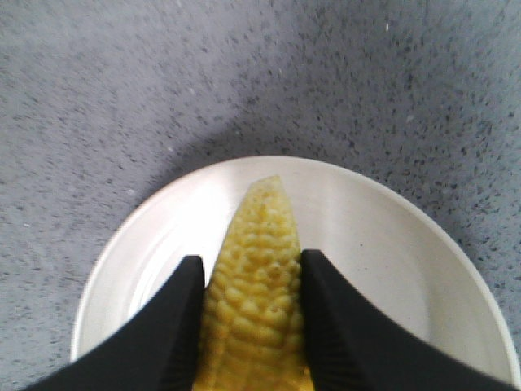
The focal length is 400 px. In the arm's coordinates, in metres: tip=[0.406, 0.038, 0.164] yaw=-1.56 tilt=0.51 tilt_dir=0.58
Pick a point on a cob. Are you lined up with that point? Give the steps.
Cob: pixel (252, 326)
Spot straight below the gripper: (254, 277)
Gap right in the picture: about 0.005 m
Gap up in the picture: about -0.008 m
Picture right, in the arm's axes = (cos(yaw), sin(yaw)) = (cos(-1.56), sin(-1.56)) = (0.011, -1.000)
Picture up, in the arm's axes = (-sin(yaw), cos(yaw)) = (1.000, 0.011)
Move = gap right * picture right + gap up * picture up = 0.005 * (0.011, -1.000) + (-0.008) * (1.000, 0.011) = (-0.008, -0.005) m
Target = tip + move = (0.406, 0.038) + (-0.008, -0.005) = (0.398, 0.033) m
Length of the move = sqrt((-0.008)^2 + (-0.005)^2) = 0.009 m
Lined up (within 0.02 m)? 0.009 < 0.02, so yes
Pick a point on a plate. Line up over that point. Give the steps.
Plate: pixel (393, 252)
Spot straight below the gripper: (254, 277)
Gap right in the picture: about 0.044 m
Gap up in the picture: about 0.001 m
Picture right, in the arm's axes = (cos(yaw), sin(yaw)) = (cos(-1.56), sin(-1.56)) = (0.011, -1.000)
Picture up, in the arm's axes = (-sin(yaw), cos(yaw)) = (1.000, 0.011)
Move = gap right * picture right + gap up * picture up = 0.044 * (0.011, -1.000) + 0.001 * (1.000, 0.011) = (0.001, -0.044) m
Target = tip + move = (0.406, 0.038) + (0.001, -0.044) = (0.407, -0.006) m
Length of the move = sqrt(0.001^2 + (-0.044)^2) = 0.044 m
Lined up already (within 0.02 m)? 0.044 >= 0.02, so no
